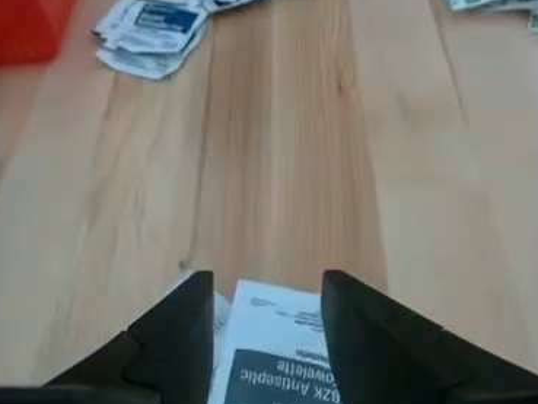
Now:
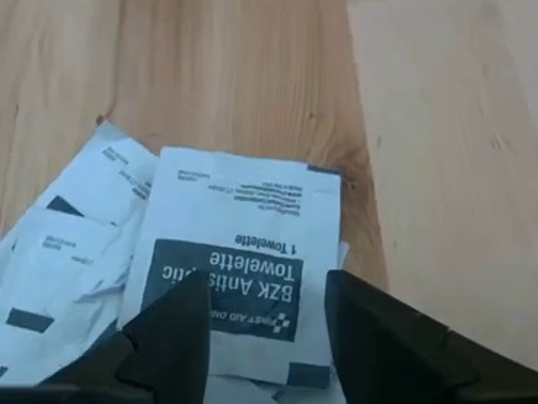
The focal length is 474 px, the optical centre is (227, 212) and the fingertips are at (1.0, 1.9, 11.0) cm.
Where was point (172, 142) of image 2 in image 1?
[245, 278]
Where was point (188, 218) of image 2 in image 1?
[260, 334]
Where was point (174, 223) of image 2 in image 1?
[249, 339]
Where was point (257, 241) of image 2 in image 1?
[312, 355]
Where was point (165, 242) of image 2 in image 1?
[242, 352]
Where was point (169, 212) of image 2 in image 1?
[246, 330]
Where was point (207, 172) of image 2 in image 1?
[274, 301]
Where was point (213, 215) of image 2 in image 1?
[279, 333]
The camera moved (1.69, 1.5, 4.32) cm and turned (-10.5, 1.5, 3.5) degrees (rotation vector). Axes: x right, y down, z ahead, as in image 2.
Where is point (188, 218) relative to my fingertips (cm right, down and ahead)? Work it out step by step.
Match in image 1: (260, 334)
Lens distortion: small
With the camera's turn undone = (260, 334) rotated by (10.5, -1.5, -3.5) degrees = (251, 243)
Parallax in x = 251 - 188 = 63 px
Pixels from centre = 251 - 227 = 24 px
Depth = (focal length * move right - pixels from centre * move ahead) / parallax = (474 * 1.69 - 24 * 4.32) / 63 = (801.06 - 103.68) / 63 = 697.38 / 63 = 11.1 cm
Right of the camera = (x - centre x) * depth / focal length = (188 - 227) * 11.1 / 474 = -0.9 cm
Down from the camera = (y - centre y) * depth / focal length = (218 - 212) * 11.1 / 474 = 0.1 cm
From the fingertips = (right, down, depth) - fingertips = (-0.9, 0.1, 11.1) - (1.0, 1.9, 11.0) = (-1.9, -1.8, 0.1) cm
Between the fingers? maybe
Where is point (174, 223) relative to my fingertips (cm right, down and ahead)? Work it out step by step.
Match in image 1: (249, 339)
Lens distortion: small
With the camera's turn undone = (249, 339) rotated by (10.5, -1.5, -3.5) degrees = (241, 248)
Parallax in x = 241 - 174 = 67 px
Pixels from centre = 241 - 227 = 14 px
Depth = (focal length * move right - pixels from centre * move ahead) / parallax = (474 * 1.69 - 14 * 4.32) / 67 = (801.06 - 60.48) / 67 = 740.58 / 67 = 11.1 cm
Right of the camera = (x - centre x) * depth / focal length = (174 - 227) * 11.1 / 474 = -1.2 cm
Down from the camera = (y - centre y) * depth / focal length = (223 - 212) * 11.1 / 474 = 0.3 cm
From the fingertips = (right, down, depth) - fingertips = (-1.2, 0.3, 11.1) - (1.0, 1.9, 11.0) = (-2.2, -1.6, 0.1) cm
Between the fingers? maybe
